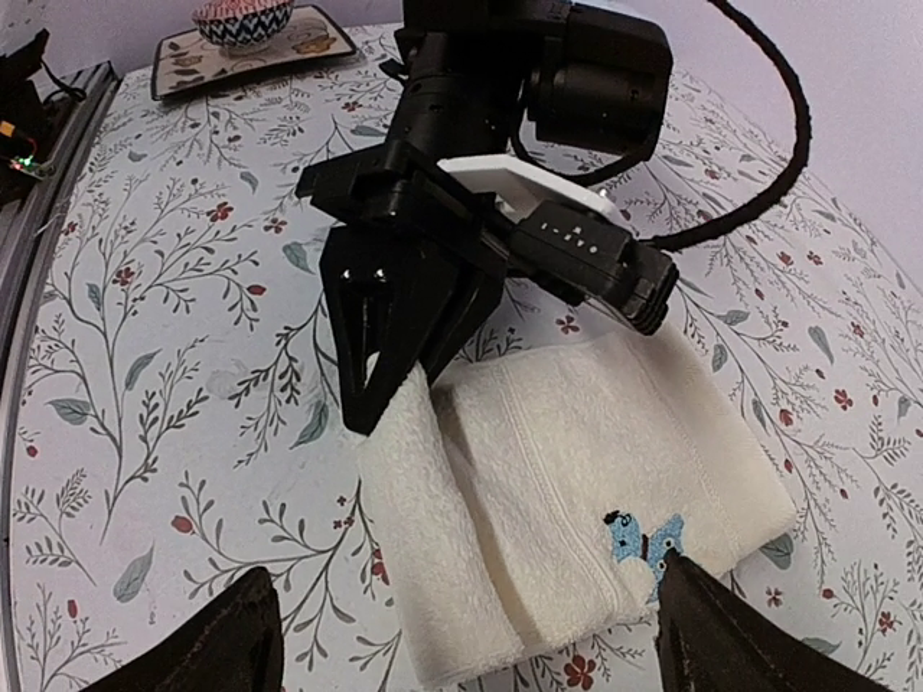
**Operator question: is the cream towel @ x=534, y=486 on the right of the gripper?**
yes

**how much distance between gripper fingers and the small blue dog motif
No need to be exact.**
~113 mm

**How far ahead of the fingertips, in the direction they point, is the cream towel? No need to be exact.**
~87 mm

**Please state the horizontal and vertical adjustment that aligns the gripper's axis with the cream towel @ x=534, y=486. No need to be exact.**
28 mm to the right / 47 mm down

